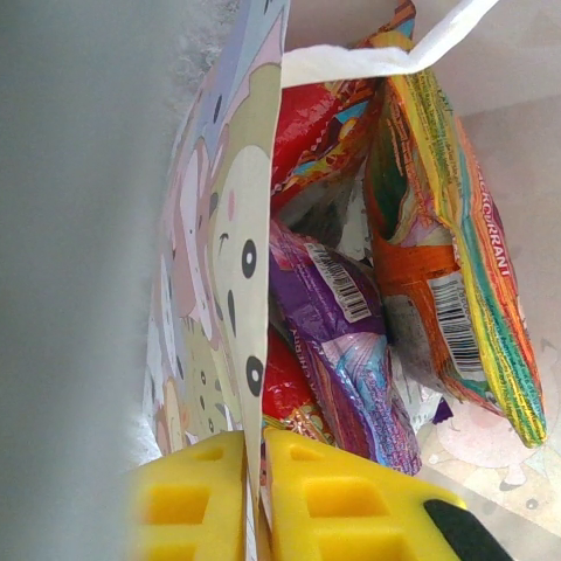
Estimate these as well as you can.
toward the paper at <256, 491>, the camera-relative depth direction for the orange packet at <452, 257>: closer
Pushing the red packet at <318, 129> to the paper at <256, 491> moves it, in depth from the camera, closer
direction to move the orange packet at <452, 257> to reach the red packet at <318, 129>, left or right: left
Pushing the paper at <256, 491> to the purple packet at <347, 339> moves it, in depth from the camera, farther
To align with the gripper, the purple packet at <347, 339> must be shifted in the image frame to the left.
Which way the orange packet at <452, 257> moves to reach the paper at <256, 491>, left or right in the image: left.
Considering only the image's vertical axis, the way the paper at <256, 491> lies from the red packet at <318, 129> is down.
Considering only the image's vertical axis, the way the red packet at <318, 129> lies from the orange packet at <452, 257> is up.
